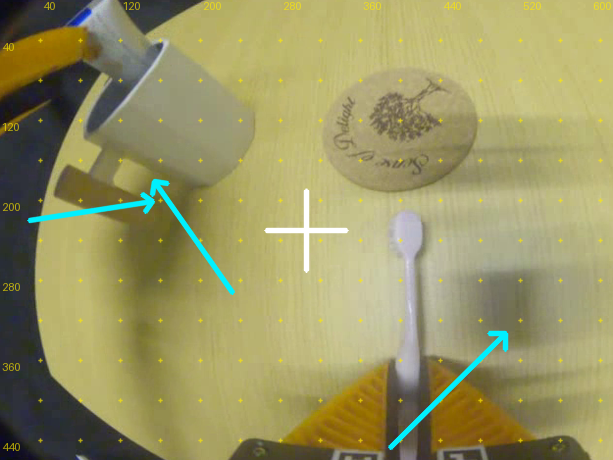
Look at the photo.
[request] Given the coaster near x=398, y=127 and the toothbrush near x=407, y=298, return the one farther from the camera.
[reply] coaster
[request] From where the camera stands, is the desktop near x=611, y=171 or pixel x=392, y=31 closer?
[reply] desktop near x=611, y=171
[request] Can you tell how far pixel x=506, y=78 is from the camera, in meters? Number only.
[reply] 0.149
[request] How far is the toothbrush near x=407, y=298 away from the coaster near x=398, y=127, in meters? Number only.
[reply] 0.101
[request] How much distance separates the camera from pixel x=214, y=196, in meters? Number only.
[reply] 0.211
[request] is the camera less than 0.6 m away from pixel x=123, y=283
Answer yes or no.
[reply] yes
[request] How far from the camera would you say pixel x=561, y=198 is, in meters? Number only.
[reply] 0.117
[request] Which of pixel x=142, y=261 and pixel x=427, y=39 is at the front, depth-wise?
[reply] pixel x=427, y=39
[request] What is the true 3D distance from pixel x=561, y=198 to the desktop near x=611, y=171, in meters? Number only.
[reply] 0.039
